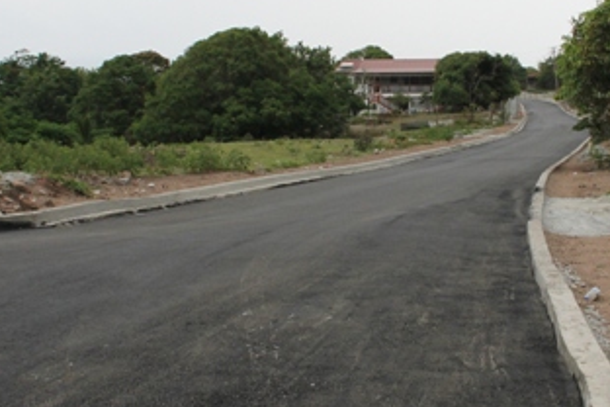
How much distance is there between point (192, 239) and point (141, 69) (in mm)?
57746

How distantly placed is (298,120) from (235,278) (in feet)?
160

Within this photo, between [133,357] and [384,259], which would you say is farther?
[384,259]

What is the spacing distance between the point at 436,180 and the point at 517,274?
12.6m

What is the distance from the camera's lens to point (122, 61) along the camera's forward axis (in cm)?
6540

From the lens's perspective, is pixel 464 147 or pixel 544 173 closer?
pixel 544 173

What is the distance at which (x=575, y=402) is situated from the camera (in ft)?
13.7

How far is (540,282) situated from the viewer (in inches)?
282

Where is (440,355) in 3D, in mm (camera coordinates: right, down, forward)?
(833, 923, 4915)

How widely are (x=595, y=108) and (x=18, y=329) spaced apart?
18.7m

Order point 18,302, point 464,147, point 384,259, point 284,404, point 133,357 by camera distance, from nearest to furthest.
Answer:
point 284,404 → point 133,357 → point 18,302 → point 384,259 → point 464,147

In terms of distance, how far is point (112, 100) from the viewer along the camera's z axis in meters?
63.5

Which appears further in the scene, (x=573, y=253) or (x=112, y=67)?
(x=112, y=67)

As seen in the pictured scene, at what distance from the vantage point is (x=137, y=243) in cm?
929

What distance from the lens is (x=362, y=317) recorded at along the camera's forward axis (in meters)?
5.78

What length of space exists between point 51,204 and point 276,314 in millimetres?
8613

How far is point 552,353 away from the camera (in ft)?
16.6

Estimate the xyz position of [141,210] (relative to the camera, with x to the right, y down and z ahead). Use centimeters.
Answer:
(-279, 11, 1412)

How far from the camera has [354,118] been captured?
71.5 m

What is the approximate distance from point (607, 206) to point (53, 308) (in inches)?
410

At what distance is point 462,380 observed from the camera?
4452 mm

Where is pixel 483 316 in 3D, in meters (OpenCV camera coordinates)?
(1.35, 0.84, 6.01)

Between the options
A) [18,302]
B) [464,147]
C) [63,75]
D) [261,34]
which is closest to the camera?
[18,302]
